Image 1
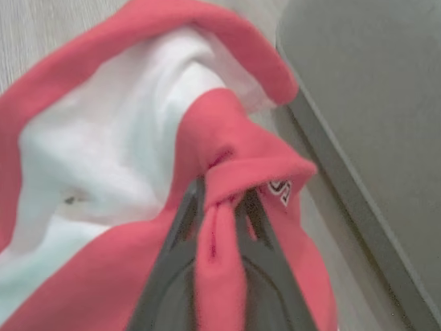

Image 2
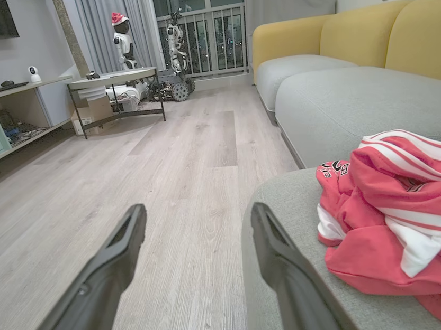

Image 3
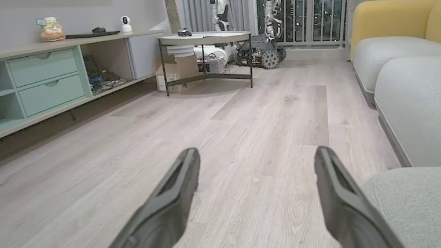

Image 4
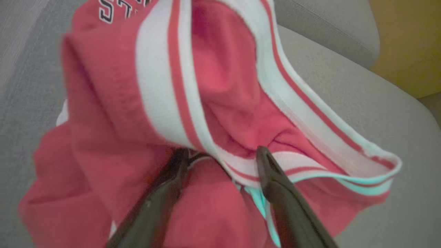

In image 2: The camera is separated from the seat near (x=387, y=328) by 23.6cm.
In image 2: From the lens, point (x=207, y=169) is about 138.3cm away.
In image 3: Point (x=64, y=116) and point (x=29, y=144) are 48.9cm apart.
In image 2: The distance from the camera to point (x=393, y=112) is 78.2cm.
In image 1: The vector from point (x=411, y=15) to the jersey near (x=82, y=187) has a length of 38.2cm.
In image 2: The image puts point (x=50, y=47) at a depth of 247.2cm.
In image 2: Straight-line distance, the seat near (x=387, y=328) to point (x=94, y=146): 206.4cm.
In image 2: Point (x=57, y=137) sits 233.1cm from the camera.
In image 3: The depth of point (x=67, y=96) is 174.6cm.
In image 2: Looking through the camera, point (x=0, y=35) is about 184.5cm away.
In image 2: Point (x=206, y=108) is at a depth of 258.6cm.
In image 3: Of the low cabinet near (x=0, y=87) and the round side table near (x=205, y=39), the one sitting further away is the round side table.
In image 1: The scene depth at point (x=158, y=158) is 11.0cm.
